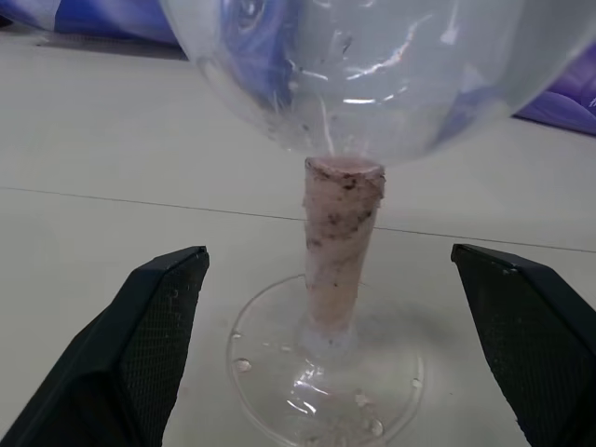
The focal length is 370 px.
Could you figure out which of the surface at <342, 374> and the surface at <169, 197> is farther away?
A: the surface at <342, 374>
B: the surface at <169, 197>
B: the surface at <169, 197>

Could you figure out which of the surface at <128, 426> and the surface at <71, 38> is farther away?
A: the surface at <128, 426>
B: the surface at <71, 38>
B: the surface at <71, 38>

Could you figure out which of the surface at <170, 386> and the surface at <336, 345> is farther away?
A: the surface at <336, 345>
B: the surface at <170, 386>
A: the surface at <336, 345>

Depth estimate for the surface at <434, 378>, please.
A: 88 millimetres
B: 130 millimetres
B: 130 millimetres

